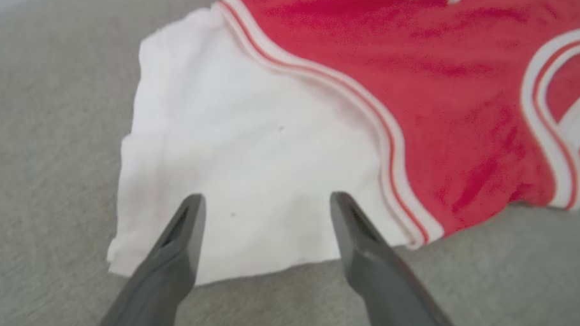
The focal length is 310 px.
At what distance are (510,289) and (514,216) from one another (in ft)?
0.11

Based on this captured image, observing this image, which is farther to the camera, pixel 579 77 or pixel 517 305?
pixel 579 77

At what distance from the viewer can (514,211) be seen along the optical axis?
157 millimetres

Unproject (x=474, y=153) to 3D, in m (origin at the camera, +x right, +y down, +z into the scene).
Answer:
(0.088, -0.004, 0.155)

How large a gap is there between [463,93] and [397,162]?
0.06 m

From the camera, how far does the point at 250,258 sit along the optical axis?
136 millimetres

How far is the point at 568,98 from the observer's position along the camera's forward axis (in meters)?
0.18

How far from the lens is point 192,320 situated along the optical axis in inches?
4.98

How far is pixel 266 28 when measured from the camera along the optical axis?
7.06 inches

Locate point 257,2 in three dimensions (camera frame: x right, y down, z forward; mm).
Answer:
(-19, -97, 185)

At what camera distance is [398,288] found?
70mm

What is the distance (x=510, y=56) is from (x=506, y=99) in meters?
0.03

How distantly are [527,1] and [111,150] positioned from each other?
0.854 ft

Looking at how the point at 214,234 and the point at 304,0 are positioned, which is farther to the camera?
the point at 304,0

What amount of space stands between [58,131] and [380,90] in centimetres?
17.5

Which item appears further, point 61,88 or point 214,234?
point 61,88

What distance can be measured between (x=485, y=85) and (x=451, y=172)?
5.9 cm

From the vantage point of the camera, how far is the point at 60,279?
0.426 feet

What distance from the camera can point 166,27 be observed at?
0.20 metres

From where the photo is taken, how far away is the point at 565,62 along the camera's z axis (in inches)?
7.27

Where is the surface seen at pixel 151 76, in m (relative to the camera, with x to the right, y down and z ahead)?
(-0.077, -0.048, 0.169)
